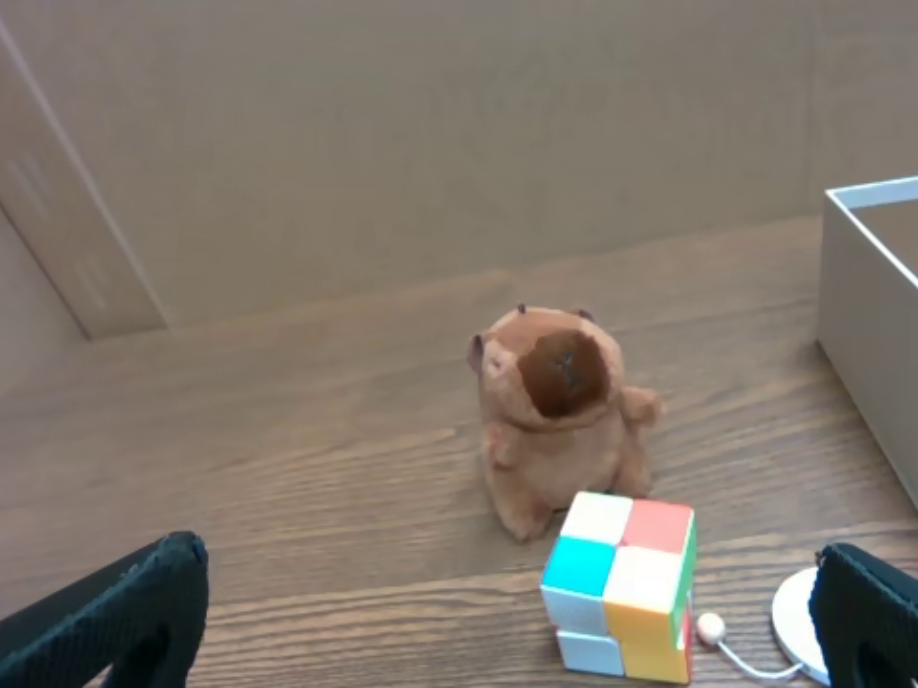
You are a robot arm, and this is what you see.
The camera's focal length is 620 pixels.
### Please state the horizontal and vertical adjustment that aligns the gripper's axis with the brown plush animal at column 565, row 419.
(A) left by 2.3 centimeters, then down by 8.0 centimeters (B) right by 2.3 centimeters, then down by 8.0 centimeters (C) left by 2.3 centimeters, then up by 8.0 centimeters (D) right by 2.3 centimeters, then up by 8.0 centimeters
B

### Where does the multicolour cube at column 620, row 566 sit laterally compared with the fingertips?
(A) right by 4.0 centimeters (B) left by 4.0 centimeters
A

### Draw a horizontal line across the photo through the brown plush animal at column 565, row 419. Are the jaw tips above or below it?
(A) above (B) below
B

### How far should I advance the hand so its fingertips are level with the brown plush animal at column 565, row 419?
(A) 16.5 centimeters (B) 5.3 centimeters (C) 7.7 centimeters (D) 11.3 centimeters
A

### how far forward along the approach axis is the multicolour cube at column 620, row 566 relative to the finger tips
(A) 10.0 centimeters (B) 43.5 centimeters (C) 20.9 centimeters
A

